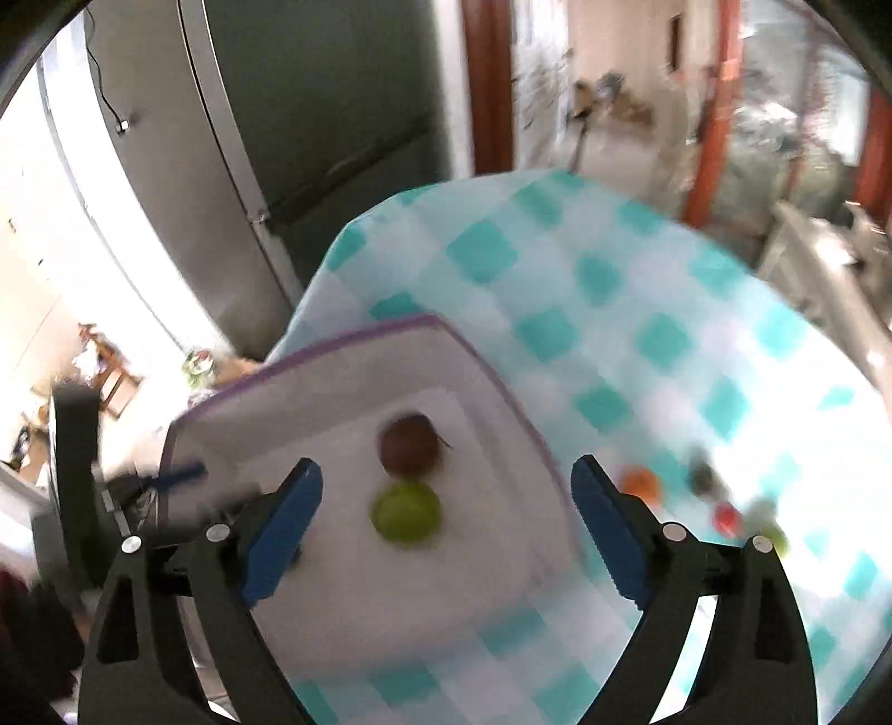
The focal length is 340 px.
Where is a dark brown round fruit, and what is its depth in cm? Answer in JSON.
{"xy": [410, 446], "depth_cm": 28.9}
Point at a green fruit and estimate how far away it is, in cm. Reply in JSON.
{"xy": [407, 515], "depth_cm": 25.8}
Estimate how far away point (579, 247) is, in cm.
37.2
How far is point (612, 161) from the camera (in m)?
2.453
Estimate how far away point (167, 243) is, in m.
0.677
